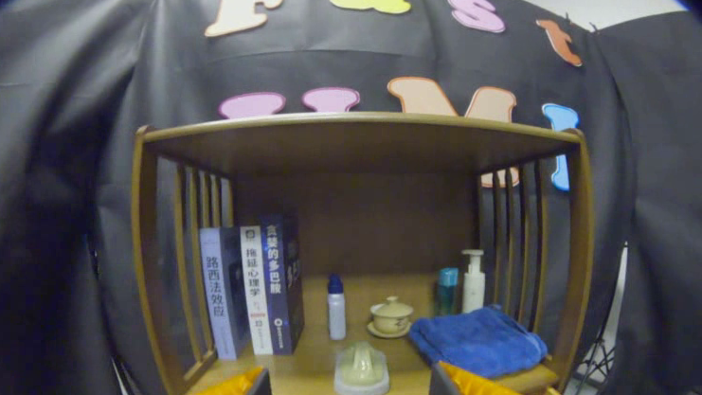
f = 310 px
In terms of distance to the camera, which is greater: the white pump bottle at pixel (473, 279) or pixel (223, 330)?
(1) the white pump bottle at pixel (473, 279) (2) pixel (223, 330)
(1)
how far away is the bay stand books at pixel (254, 289) from the camera in this shot
(1) 0.229 m (2) 0.456 m (3) 1.810 m (4) 0.908 m
(2)
What depth does the camera see pixel (472, 63) at?
(1) 1.213 m (2) 0.732 m
(2)
how far between the bay stand books at pixel (254, 289) and the white pump bottle at pixel (473, 279)
(1) 0.661 m (2) 0.262 m (3) 1.050 m (4) 0.416 m
(4)
At what distance from the camera does the lidded teacup at pixel (391, 315) appear?
(1) 0.280 m (2) 0.506 m
(2)
How far into the scene is the wooden cabinet at pixel (358, 133), counting from the camera?
(1) 0.617 m (2) 1.086 m (3) 0.350 m (4) 0.199 m
(3)
how much further is pixel (382, 68) than pixel (92, 272) from the cam
(1) 0.125 m (2) 0.043 m (3) 0.073 m (4) 0.215 m
(4)
